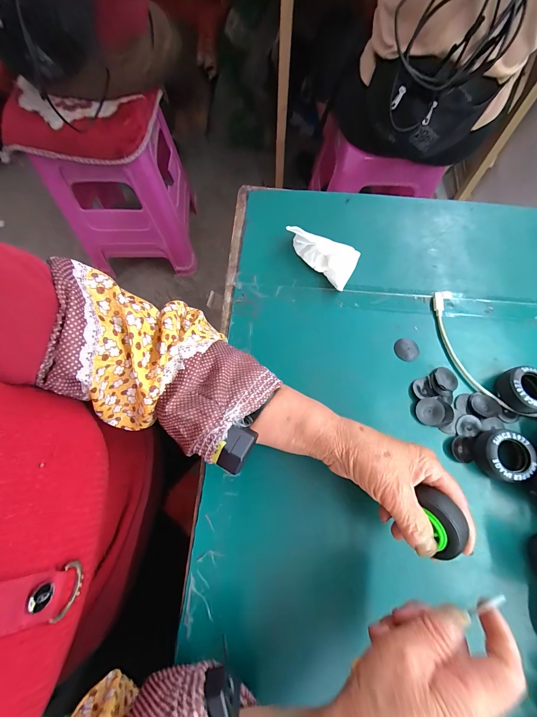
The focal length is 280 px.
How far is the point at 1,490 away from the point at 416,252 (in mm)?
465

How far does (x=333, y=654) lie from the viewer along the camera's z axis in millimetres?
256

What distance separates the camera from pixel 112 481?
0.907ft

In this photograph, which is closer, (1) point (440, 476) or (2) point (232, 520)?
(1) point (440, 476)

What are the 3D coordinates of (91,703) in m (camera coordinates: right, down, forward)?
(-0.133, 0.259, 0.213)

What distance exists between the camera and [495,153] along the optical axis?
1105mm

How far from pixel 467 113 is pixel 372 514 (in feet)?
2.657

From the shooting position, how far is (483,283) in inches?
14.26

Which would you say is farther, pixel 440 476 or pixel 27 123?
pixel 27 123

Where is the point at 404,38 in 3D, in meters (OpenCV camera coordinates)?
(0.218, -0.513, 0.456)

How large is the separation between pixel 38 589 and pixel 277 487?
0.191 metres

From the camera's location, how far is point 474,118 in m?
0.619

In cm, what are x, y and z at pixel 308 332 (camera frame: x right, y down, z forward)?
(4.7, -3.1, 33.6)

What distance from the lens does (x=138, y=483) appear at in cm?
31.3

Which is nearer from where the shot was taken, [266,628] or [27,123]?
[266,628]

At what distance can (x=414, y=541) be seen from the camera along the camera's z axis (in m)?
0.204

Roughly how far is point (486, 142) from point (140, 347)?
1.504 m

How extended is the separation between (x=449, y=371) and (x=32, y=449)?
0.383 m

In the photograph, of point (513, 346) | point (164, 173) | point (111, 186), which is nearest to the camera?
point (513, 346)

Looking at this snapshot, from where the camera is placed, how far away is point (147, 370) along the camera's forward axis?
0.229 m

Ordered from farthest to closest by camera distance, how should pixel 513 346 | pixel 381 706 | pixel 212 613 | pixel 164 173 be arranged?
pixel 164 173 > pixel 513 346 > pixel 212 613 > pixel 381 706

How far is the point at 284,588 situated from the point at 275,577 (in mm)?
13

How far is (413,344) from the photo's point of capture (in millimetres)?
334
